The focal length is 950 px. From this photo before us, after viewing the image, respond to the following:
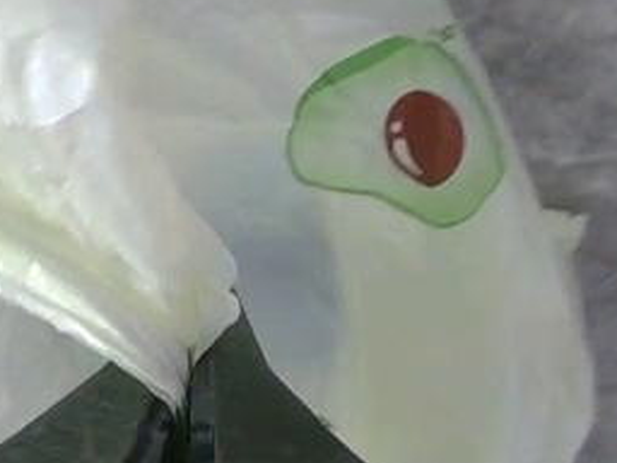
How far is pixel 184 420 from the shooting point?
94mm

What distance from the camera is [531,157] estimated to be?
10.83 inches

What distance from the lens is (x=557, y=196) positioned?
0.276m

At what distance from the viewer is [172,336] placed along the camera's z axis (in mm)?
119

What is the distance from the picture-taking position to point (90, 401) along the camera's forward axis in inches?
3.79

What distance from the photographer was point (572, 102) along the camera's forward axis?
0.268m

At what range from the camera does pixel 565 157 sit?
273 millimetres

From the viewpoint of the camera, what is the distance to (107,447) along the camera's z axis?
0.277 ft

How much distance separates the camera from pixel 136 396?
0.098 metres

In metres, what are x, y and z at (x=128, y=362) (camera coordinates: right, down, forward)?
(-0.020, 0.015, 0.106)
